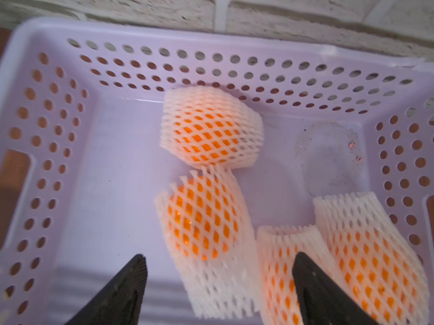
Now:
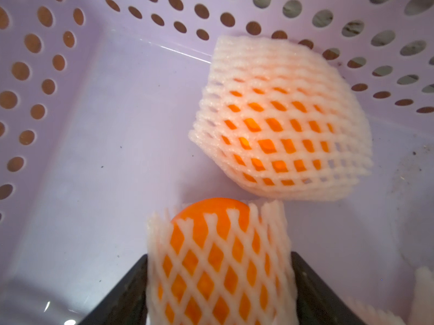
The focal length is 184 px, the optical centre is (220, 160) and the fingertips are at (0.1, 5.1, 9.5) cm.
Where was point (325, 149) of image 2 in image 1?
[228, 134]
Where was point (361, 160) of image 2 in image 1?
[255, 137]
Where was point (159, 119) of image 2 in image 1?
[141, 142]
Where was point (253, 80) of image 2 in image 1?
[184, 108]
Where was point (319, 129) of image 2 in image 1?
[222, 125]
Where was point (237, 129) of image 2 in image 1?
[181, 133]
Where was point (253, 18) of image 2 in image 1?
[183, 77]
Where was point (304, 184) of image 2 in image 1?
[224, 155]
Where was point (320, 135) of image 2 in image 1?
[223, 128]
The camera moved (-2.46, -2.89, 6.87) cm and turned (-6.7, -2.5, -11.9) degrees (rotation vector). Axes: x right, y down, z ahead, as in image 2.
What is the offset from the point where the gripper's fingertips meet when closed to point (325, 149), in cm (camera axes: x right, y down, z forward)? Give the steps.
In image 1: (228, 134)
Lens distortion: small
Corrected for the turn = (228, 134) rotated by (6.7, 2.5, 11.9) degrees = (244, 115)
Disparity in x = 244 - 325 = -81 px
Pixels from centre = 244 - 220 = 24 px
Depth = (focal length × move right - pixels from centre × move ahead) / disparity = (184 × (-2.46) - 24 × 6.87) / (-81) = (-452.64 - 164.88) / (-81) = -617.52 / (-81) = 7.6 cm
Right of the camera = (x - centre x) × depth / focal length = (325 - 220) × 7.6 / 184 = 4.3 cm
Down from the camera = (y - centre y) × depth / focal length = (149 - 160) × 7.6 / 184 = -0.5 cm
Offset = (right, down, depth) - fingertips = (4.3, -0.5, 7.6) - (0.1, 5.1, 9.5) = (4.2, -5.6, -1.9) cm
Between the fingers? no
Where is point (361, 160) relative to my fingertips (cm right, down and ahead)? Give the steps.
In image 1: (255, 137)
Lens distortion: small
Corrected for the turn = (255, 137) rotated by (6.7, 2.5, 11.9) degrees = (271, 123)
Disparity in x = 271 - 361 = -90 px
Pixels from centre = 271 - 220 = 51 px
Depth = (focal length × move right - pixels from centre × move ahead) / disparity = (184 × (-2.46) - 51 × 6.87) / (-90) = (-452.64 - 350.37) / (-90) = -803.01 / (-90) = 8.9 cm
Right of the camera = (x - centre x) × depth / focal length = (361 - 220) × 8.9 / 184 = 6.8 cm
Down from the camera = (y - centre y) × depth / focal length = (160 - 160) × 8.9 / 184 = 0.0 cm
Offset = (right, down, depth) - fingertips = (6.8, 0.0, 8.9) - (0.1, 5.1, 9.5) = (6.7, -5.1, -0.6) cm
Between the fingers? no
